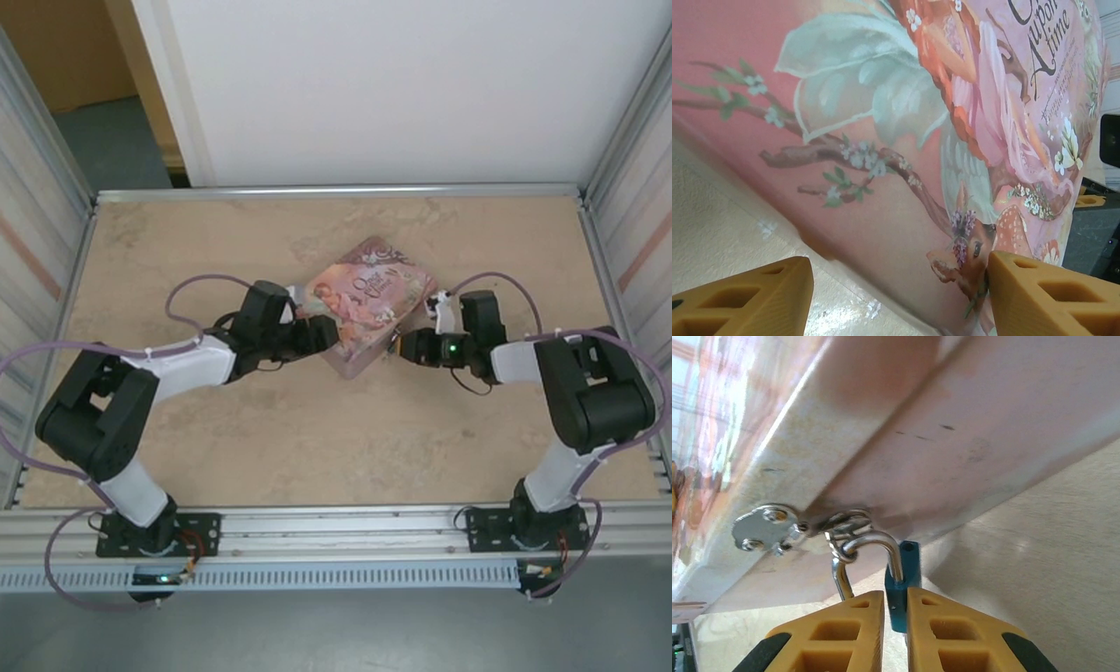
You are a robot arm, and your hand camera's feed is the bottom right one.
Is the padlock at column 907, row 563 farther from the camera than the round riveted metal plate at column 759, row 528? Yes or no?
Yes.
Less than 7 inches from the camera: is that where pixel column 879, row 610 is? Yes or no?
Yes.
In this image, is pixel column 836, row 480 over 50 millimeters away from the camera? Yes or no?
Yes.
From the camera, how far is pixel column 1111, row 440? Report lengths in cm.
8.1 centimeters.
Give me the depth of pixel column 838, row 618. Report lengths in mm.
72 millimeters.
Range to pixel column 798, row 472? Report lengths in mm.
59 millimeters.
